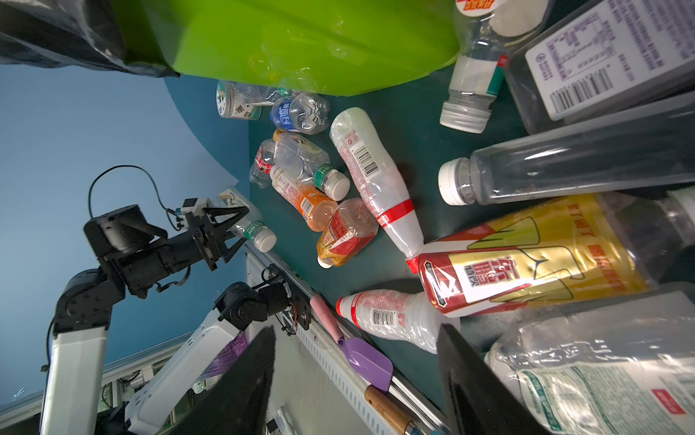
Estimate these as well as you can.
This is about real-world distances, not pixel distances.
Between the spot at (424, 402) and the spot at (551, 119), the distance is 34.7 centimeters.
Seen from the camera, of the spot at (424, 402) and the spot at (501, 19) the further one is the spot at (424, 402).
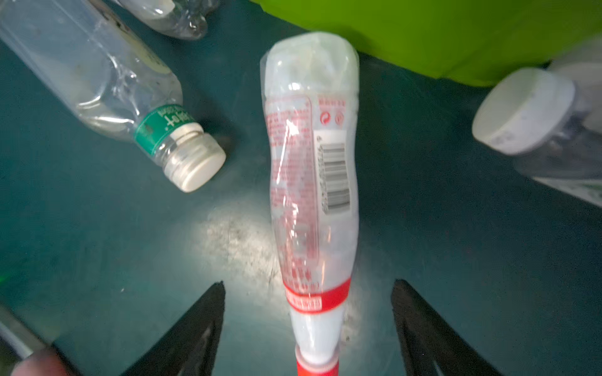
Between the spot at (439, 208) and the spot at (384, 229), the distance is 4.0 centimeters.
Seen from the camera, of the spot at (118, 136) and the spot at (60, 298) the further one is the spot at (60, 298).
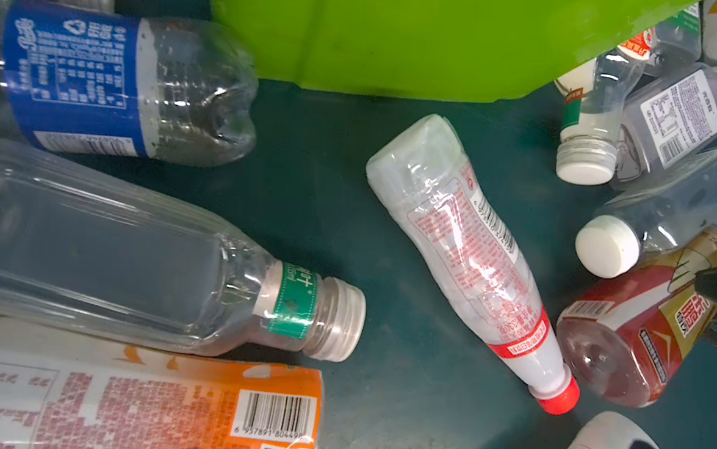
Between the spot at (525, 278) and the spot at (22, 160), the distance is 23.1 centimeters.
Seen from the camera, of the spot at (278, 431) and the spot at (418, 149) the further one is the spot at (418, 149).
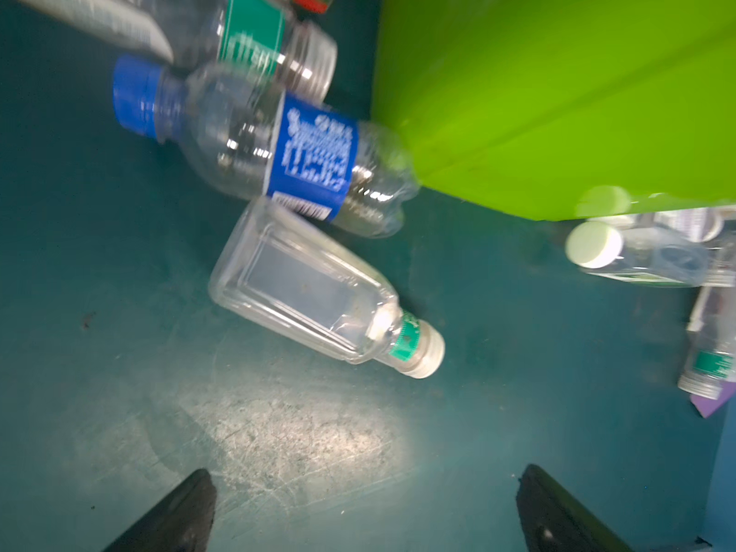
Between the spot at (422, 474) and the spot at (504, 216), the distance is 23.4 centimeters.
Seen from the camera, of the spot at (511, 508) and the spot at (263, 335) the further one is the spot at (511, 508).
